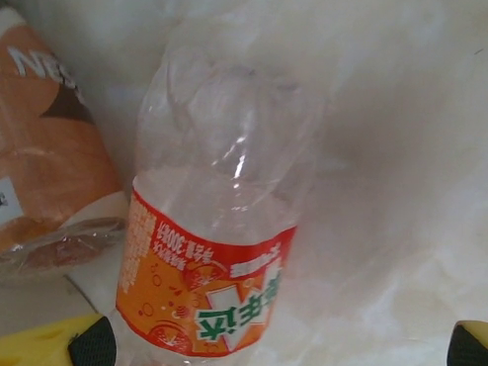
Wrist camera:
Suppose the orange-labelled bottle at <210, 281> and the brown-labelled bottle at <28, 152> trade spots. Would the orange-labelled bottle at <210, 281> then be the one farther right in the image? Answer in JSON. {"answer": "no"}
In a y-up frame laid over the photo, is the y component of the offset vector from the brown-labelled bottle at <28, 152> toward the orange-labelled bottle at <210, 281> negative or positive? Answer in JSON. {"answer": "negative"}
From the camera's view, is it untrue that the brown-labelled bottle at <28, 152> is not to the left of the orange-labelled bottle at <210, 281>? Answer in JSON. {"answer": "yes"}
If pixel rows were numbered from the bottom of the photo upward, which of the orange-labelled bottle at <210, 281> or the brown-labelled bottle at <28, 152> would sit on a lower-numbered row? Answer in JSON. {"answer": "the orange-labelled bottle"}
